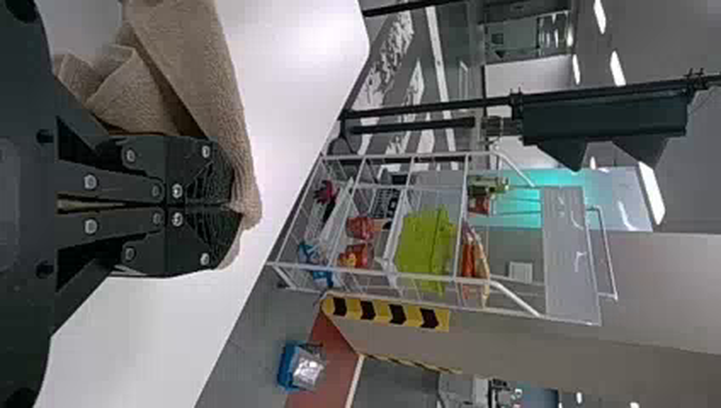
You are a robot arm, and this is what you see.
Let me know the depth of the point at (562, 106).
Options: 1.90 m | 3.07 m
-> 1.90 m
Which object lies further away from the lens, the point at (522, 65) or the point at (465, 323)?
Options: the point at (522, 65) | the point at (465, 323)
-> the point at (522, 65)
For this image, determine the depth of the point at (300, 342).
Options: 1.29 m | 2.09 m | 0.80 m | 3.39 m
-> 2.09 m
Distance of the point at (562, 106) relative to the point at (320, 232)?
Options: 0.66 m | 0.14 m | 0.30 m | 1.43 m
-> 1.43 m
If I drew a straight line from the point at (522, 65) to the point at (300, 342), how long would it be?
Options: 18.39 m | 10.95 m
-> 10.95 m
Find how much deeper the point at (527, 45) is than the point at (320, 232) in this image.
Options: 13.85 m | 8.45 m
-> 8.45 m
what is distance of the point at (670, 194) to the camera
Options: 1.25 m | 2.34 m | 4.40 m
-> 4.40 m
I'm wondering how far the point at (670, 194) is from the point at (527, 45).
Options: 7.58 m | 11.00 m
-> 7.58 m
